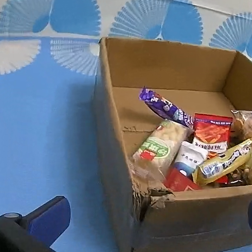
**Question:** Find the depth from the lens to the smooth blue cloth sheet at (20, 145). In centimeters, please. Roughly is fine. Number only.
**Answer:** 42

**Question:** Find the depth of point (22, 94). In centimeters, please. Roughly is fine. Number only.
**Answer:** 53

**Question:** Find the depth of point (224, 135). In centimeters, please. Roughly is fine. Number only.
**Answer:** 41

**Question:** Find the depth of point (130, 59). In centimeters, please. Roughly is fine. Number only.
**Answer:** 50

